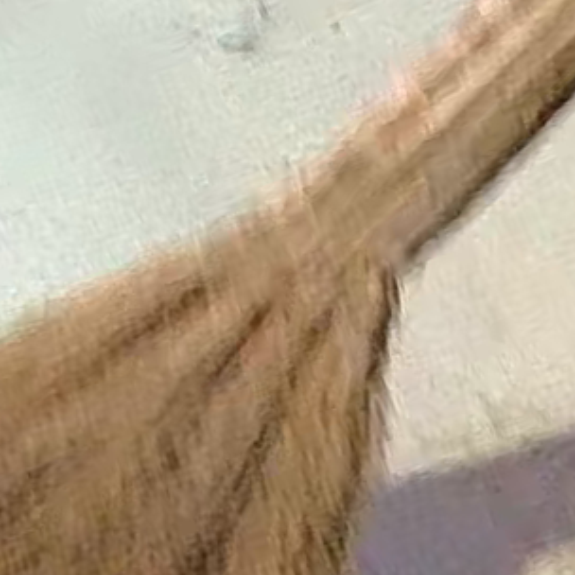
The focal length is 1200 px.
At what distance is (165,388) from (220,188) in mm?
280

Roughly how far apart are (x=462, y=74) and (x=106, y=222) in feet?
1.14

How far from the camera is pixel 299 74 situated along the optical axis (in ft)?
2.56

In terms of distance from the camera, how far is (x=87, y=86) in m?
0.76

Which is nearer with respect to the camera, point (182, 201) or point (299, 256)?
point (299, 256)

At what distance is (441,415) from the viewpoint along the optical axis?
0.73 metres

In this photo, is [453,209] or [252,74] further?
[252,74]

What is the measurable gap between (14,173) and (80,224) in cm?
5.2

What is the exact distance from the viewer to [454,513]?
0.70 metres

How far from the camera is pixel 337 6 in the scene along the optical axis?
795 mm

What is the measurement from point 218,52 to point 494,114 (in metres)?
0.36

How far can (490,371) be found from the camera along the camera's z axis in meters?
0.74

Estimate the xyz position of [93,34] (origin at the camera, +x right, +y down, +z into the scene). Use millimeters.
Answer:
(-127, -166, 778)

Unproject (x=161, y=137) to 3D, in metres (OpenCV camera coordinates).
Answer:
(-0.081, -0.097, 0.764)

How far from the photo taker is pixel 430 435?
2.391ft

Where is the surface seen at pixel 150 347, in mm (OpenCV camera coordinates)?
(-58, 25, 503)

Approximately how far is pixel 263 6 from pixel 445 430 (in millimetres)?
299

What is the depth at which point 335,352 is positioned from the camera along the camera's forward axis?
0.50 meters

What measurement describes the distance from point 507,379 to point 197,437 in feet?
0.96

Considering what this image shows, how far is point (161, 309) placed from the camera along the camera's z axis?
499mm
